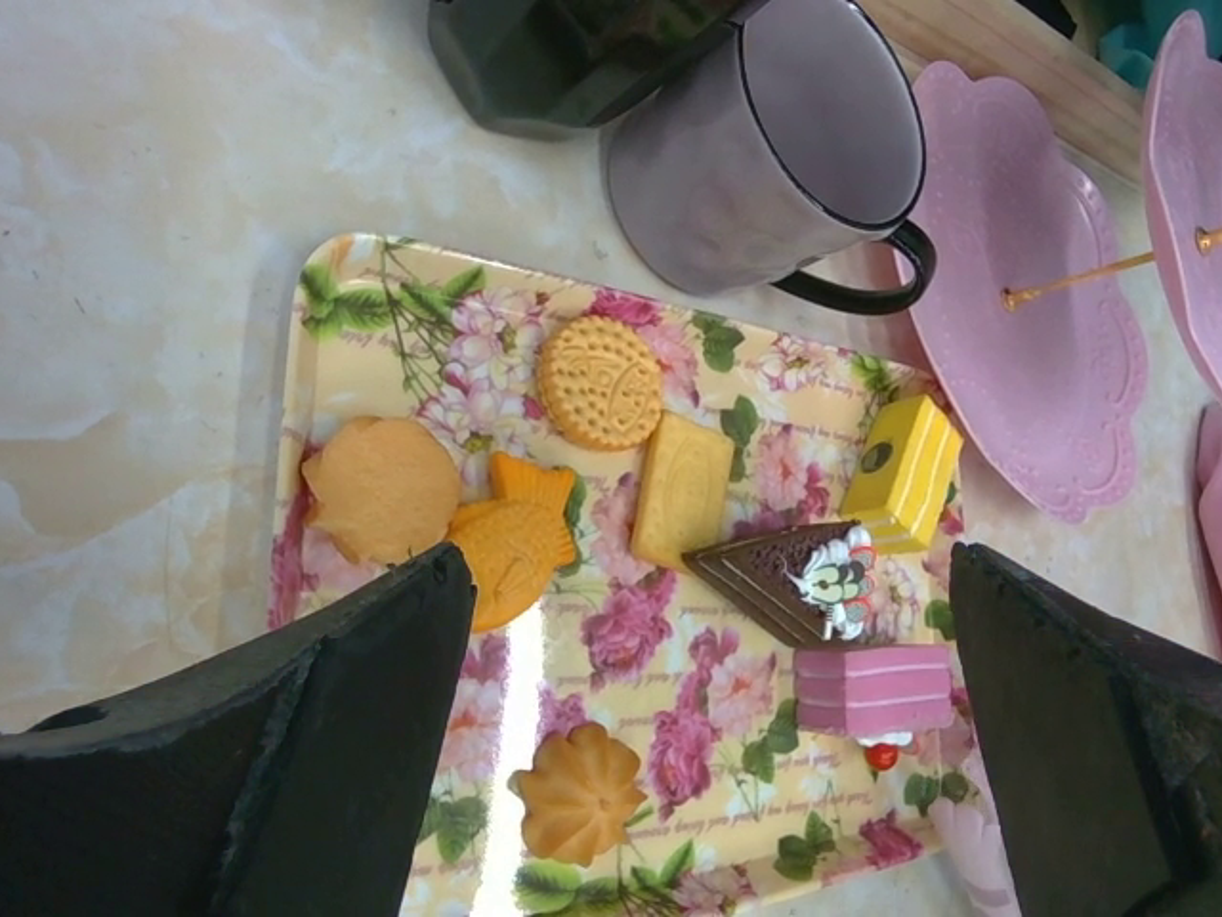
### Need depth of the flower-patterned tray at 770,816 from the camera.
31.2 cm.

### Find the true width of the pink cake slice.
3.2 cm.

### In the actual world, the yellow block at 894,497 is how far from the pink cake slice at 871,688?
7.9 cm.

